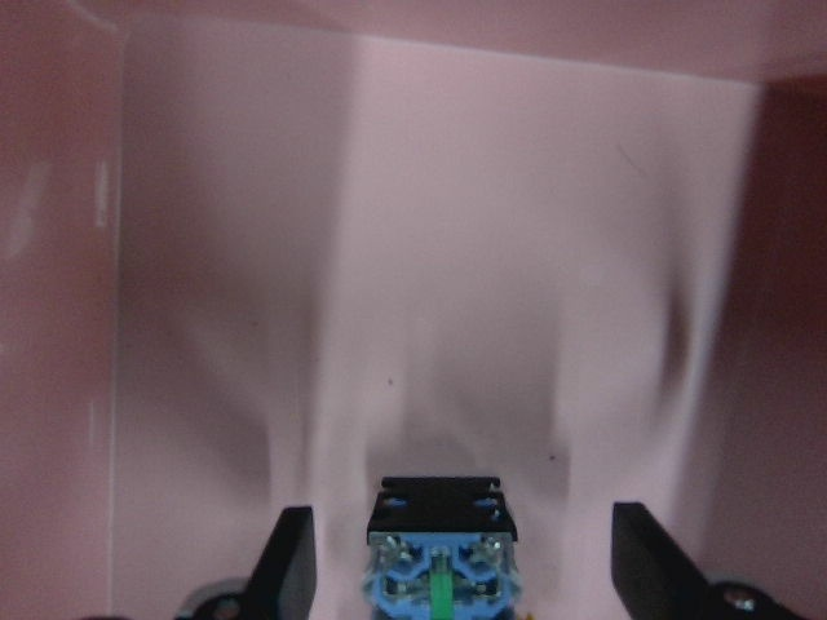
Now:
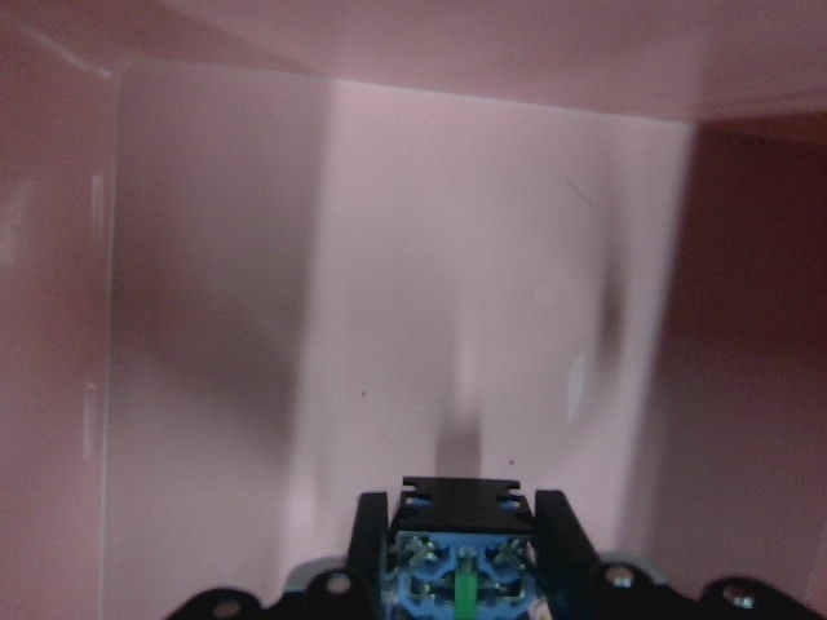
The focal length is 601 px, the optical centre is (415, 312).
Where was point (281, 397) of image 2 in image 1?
[299, 389]
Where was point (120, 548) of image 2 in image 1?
[135, 552]
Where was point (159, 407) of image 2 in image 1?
[170, 402]
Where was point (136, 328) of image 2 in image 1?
[141, 318]
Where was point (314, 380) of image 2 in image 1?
[335, 370]
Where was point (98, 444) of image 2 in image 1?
[107, 443]
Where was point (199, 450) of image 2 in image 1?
[214, 447]
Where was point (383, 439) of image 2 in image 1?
[411, 432]
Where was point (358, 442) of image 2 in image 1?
[385, 436]
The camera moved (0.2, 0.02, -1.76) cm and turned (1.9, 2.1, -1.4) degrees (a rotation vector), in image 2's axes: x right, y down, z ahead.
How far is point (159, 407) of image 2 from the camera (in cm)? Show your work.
Match in image 1: (170, 402)
Lens distortion: small
Corrected for the turn = (170, 402) rotated by (-1.9, -2.1, 1.4) degrees = (140, 418)
Disparity in x = 140 - 159 = -19 px
Pixels from centre = 140 - 415 = -275 px
Depth = (focal length · move right - pixels from centre · move ahead) / disparity = (601 · 0.2 - (-275) · (-1.76)) / (-19) = (120.2 - 484) / (-19) = -363.8 / (-19) = 19.1 cm
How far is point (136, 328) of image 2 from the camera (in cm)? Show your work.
Match in image 1: (141, 318)
Lens distortion: small
Corrected for the turn = (141, 318) rotated by (-1.9, -2.1, 1.4) degrees = (113, 331)
Disparity in x = 113 - 136 = -23 px
Pixels from centre = 113 - 415 = -302 px
Depth = (focal length · move right - pixels from centre · move ahead) / disparity = (601 · 0.2 - (-302) · (-1.76)) / (-23) = (120.2 - 531.52) / (-23) = -411.32 / (-23) = 17.9 cm
